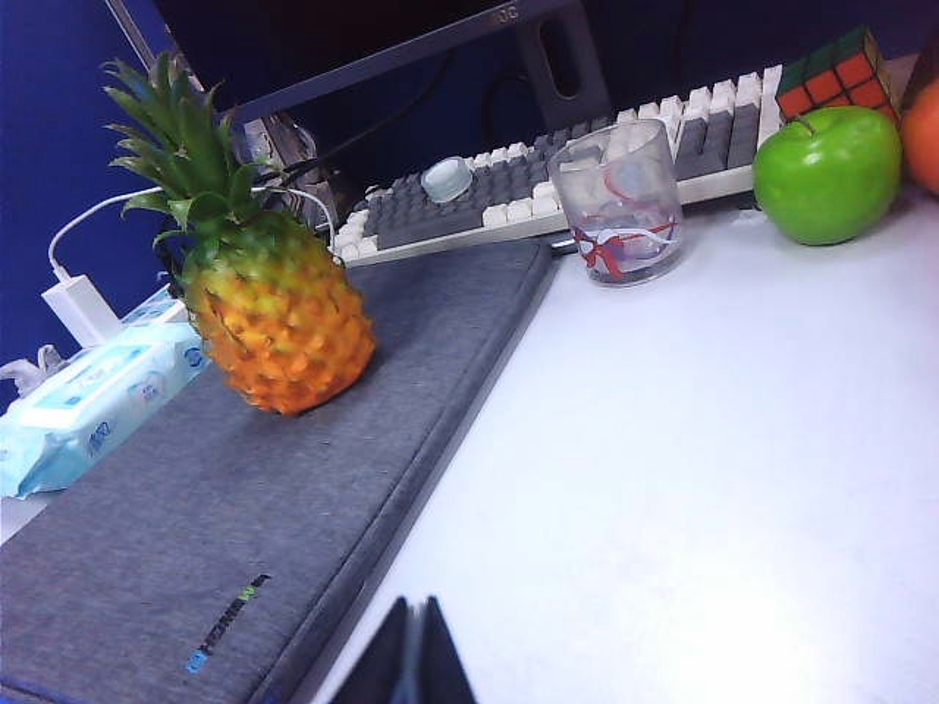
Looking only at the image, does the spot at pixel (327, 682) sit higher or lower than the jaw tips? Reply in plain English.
The spot at pixel (327, 682) is lower in the image.

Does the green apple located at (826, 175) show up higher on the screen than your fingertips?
Yes.

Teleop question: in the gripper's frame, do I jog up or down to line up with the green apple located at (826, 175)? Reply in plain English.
In gripper coordinates, the vertical direction toward the green apple located at (826, 175) is down.

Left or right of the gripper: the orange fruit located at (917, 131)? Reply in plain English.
To grasp the orange fruit located at (917, 131), the jaws have to slide right.

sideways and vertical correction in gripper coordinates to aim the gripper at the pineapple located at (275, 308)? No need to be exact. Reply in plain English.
Aligning the claw with the pineapple located at (275, 308) in the gripper frame takes 12 cm to the left and 11 cm down.

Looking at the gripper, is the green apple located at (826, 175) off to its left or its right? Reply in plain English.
In the photo, the green apple located at (826, 175) is found to the right of the gripper.

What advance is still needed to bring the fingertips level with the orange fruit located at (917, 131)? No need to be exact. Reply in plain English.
The remaining forward travel before the fingers are even with the orange fruit located at (917, 131) is 33 cm.

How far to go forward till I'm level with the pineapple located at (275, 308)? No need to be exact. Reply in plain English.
The approach depth from the fingertips to the pineapple located at (275, 308) is about 29 cm.

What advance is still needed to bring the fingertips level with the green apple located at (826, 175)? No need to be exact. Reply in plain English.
Along where the gripper points, the separation between its tips and the green apple located at (826, 175) is 32 cm.

